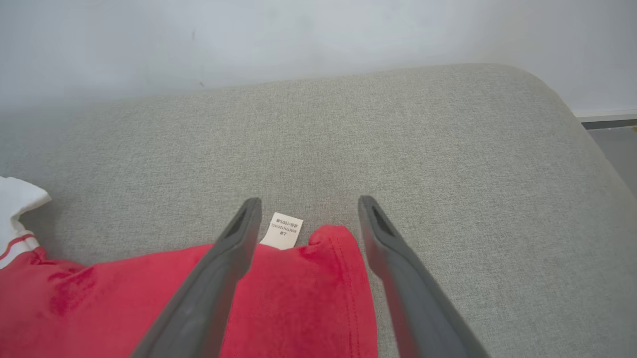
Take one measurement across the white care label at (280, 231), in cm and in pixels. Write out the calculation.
Actual size ≈ 2.6 cm
Edge pixels: (268, 227), (298, 237)
Size in the image = √((298 - 268)² + (237 - 227)²) = 32 px
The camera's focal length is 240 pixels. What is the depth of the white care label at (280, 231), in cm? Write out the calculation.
Depth = focal length · actual size / size in the image = 240 · 2.6 / 32 = 19.5 cm
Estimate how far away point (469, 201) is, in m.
0.21
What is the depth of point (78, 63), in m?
0.38
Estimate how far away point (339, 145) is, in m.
0.24
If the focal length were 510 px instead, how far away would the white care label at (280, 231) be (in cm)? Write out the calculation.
Depth = focal length · actual size / size in the image = 510 · 2.6 / 32 = 41.4 cm
